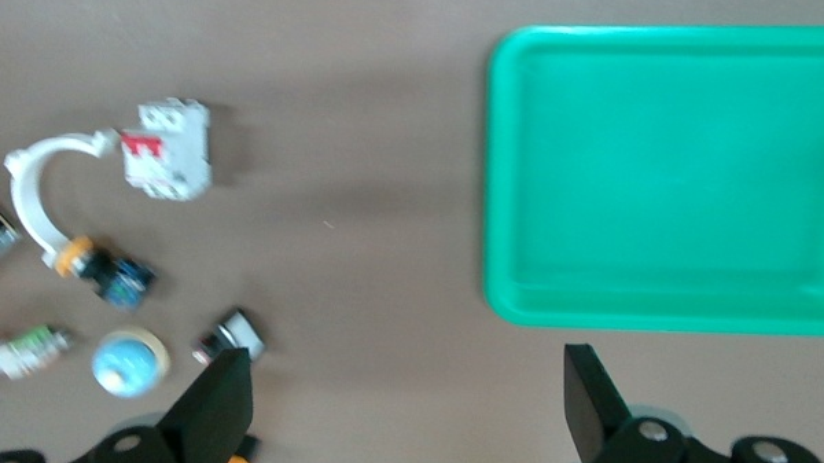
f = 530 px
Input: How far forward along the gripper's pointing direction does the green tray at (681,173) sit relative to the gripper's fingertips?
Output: 0.300 m.
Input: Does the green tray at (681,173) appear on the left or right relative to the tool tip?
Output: Right.
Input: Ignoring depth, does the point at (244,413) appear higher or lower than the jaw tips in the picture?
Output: Lower.
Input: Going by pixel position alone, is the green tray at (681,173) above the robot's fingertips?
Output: Yes.
